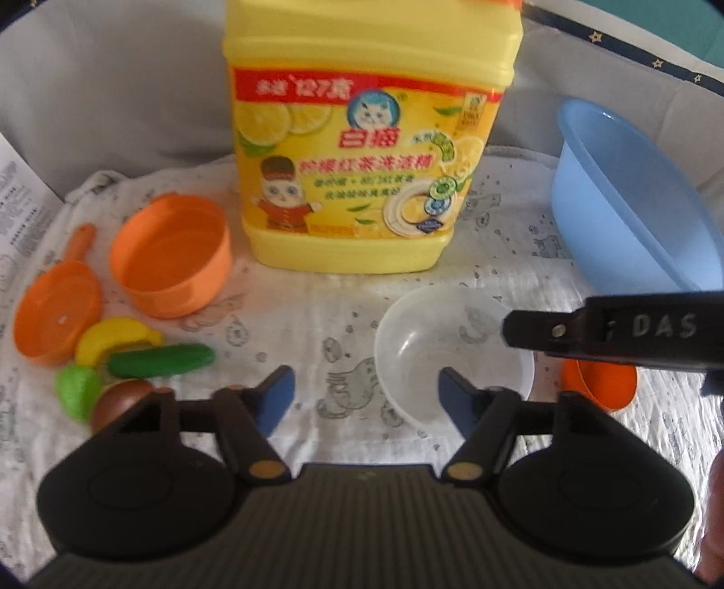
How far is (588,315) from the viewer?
91mm

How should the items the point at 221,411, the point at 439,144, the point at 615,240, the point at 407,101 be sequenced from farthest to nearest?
the point at 615,240 > the point at 439,144 > the point at 407,101 > the point at 221,411

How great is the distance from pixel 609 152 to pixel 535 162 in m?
0.124

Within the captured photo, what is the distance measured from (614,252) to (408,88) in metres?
0.212

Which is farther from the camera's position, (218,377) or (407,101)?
(218,377)

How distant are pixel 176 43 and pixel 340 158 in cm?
23.4

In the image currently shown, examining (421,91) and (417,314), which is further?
(417,314)

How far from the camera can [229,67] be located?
128mm

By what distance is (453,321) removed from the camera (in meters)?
0.227

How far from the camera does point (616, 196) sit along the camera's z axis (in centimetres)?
18.6

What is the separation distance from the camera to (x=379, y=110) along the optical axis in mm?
145

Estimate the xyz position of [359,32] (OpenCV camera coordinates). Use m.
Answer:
(-0.002, -0.110, 0.113)

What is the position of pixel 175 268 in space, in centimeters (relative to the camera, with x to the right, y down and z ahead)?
(-13.9, -1.6, 21.9)

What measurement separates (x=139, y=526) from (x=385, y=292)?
210 mm

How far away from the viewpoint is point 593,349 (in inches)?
3.54

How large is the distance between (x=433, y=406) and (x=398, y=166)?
14.0 cm

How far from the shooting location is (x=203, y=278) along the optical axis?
0.191 metres

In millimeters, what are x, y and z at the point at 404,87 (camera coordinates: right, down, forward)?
(18, -95, 136)

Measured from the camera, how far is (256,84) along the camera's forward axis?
0.131 m

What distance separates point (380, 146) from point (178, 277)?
16.5 centimetres

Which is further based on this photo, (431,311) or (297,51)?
(431,311)

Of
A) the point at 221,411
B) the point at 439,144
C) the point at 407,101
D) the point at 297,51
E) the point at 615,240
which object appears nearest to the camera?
the point at 221,411

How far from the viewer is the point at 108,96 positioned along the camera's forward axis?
23.4 cm
